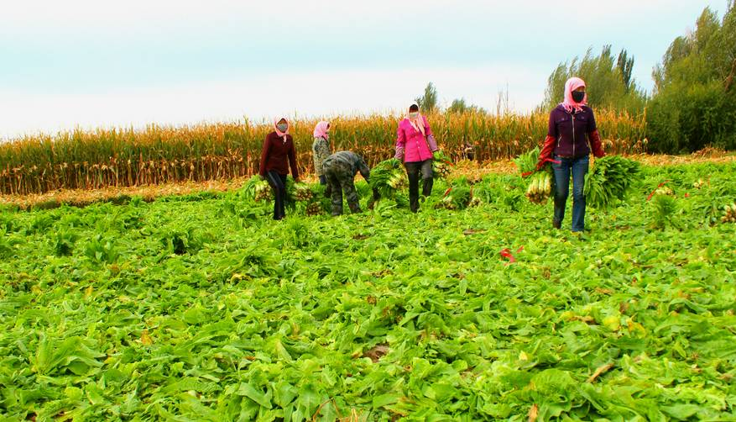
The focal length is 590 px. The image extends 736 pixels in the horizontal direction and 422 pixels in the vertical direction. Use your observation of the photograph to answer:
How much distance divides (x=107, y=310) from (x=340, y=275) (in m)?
2.03

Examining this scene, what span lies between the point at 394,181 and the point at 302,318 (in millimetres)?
5033

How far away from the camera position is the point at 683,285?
4086 millimetres

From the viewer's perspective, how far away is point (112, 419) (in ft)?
10.5

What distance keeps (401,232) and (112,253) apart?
3318 millimetres

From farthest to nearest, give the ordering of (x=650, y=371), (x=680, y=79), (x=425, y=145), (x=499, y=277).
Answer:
(x=680, y=79) → (x=425, y=145) → (x=499, y=277) → (x=650, y=371)

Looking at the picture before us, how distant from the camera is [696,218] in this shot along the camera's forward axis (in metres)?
7.01

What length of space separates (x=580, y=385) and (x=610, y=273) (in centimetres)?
216

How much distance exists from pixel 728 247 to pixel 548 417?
3.64 m

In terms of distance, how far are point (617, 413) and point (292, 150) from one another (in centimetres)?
719

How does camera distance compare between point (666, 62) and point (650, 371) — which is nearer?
point (650, 371)

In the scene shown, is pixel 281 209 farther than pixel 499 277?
Yes

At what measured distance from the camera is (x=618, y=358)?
3236 mm

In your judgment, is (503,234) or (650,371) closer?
(650,371)

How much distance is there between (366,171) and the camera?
9031 millimetres

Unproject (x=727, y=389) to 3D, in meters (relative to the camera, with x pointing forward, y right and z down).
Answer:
(2.75, 1.68, 0.83)

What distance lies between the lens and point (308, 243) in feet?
22.5

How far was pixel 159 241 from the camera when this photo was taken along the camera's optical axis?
7219 millimetres

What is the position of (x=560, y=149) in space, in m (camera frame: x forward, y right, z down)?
(6.49, 2.12, -0.68)

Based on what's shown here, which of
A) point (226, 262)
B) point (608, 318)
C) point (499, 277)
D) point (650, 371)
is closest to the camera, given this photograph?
point (650, 371)

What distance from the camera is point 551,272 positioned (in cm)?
492

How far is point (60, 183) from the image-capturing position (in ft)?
60.7

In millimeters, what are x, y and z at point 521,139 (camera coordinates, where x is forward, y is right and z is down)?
(19484, 5086, -2376)
